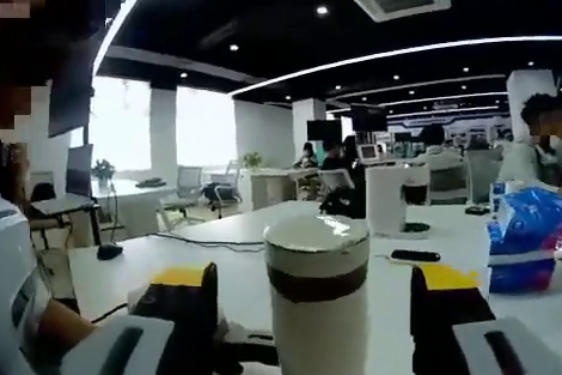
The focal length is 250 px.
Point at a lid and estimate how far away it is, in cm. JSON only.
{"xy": [315, 234], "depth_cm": 13.2}
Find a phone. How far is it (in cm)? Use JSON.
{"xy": [410, 256], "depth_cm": 53.0}
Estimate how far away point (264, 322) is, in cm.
33.5
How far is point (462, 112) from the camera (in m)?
5.247
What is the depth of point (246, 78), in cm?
544.8
